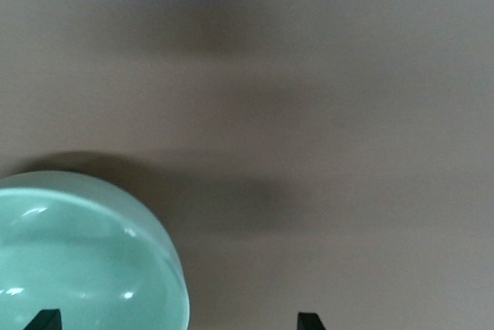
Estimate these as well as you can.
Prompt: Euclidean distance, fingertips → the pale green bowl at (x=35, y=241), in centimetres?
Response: 11.3 centimetres

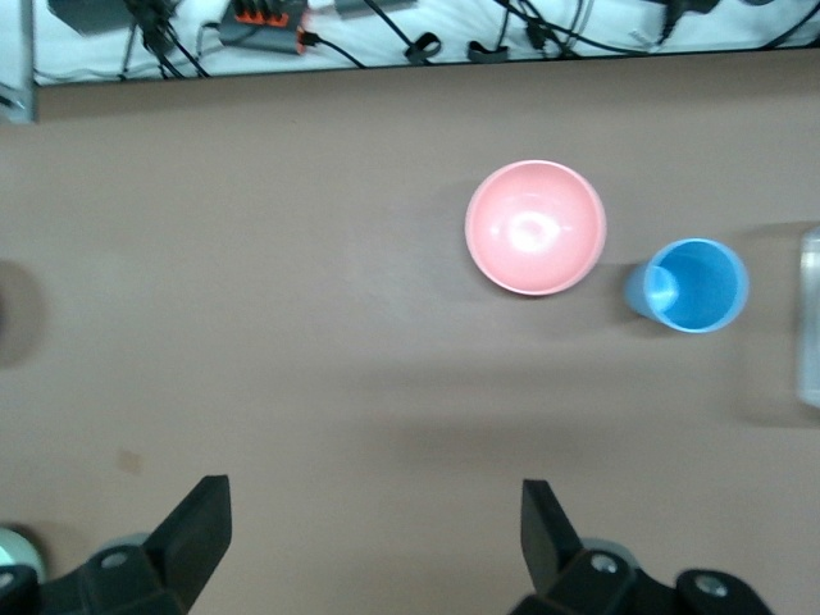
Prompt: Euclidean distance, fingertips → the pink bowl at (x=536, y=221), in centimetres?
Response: 43.2 centimetres

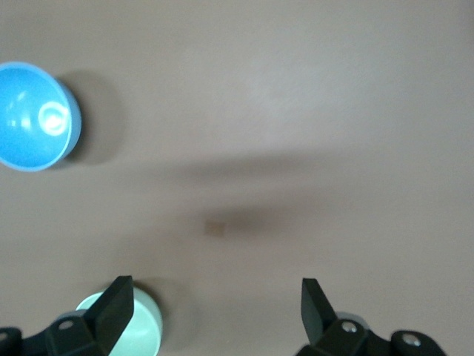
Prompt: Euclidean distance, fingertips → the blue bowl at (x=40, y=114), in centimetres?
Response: 39.2 centimetres

